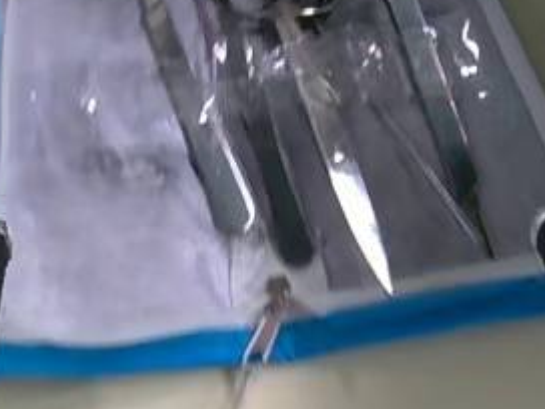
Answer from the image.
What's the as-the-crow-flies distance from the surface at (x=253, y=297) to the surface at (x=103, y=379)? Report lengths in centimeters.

Roughly 4.3 centimeters.

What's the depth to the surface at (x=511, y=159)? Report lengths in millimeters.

Roughly 231 millimeters.

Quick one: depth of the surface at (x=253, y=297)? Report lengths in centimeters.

Roughly 20.6 centimeters.

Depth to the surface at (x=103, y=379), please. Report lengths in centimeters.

Roughly 19.7 centimeters.

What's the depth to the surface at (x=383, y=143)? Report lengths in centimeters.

Roughly 23.3 centimeters.

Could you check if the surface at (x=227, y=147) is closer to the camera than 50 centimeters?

Yes.

